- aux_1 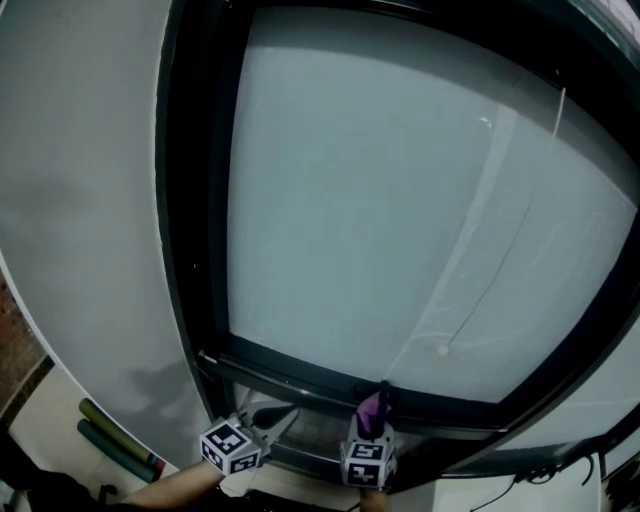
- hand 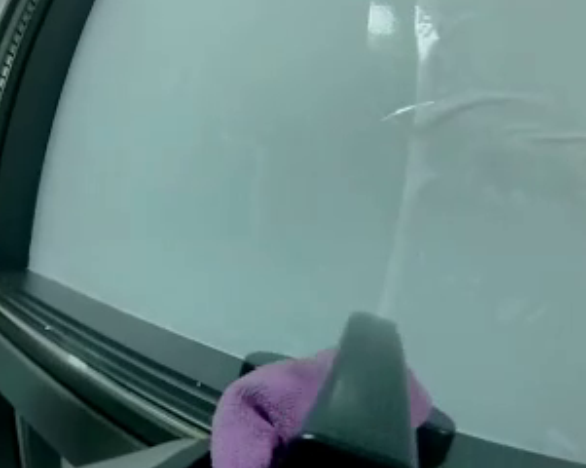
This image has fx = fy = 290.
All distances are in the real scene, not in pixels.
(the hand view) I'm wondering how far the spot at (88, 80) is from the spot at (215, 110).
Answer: 7.8 inches
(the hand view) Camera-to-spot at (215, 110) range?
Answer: 8.8 inches
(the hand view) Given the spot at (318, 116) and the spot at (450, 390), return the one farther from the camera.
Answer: the spot at (318, 116)
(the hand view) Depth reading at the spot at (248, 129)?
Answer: 8.4 inches
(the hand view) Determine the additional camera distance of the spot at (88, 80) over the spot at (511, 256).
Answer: 5.1 inches
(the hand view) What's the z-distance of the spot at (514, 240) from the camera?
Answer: 6.2 inches
